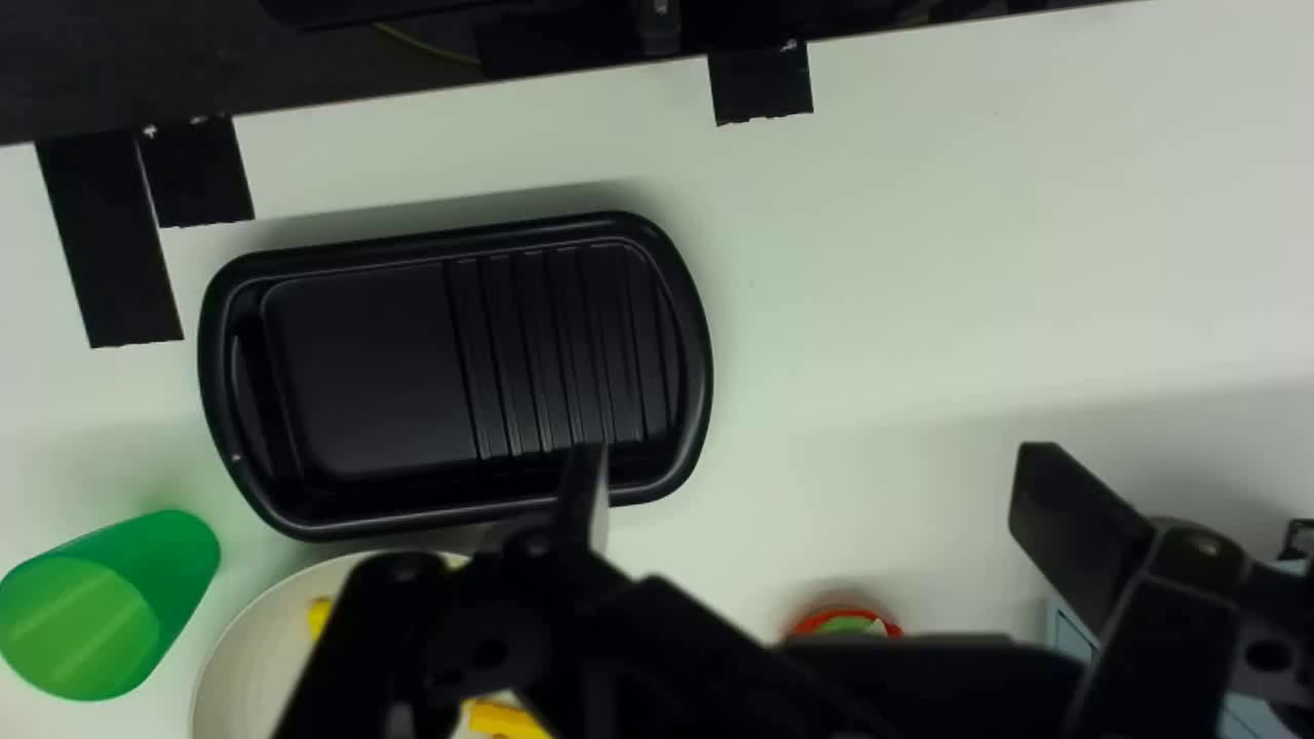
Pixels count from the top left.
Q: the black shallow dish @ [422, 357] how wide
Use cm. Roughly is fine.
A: 15 cm
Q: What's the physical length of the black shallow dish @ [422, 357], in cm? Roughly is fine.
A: 26 cm
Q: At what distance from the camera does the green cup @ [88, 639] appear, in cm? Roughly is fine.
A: 39 cm
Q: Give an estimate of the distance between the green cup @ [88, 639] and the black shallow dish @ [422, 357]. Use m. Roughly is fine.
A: 0.22 m
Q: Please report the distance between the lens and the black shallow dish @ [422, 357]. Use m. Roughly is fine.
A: 0.41 m
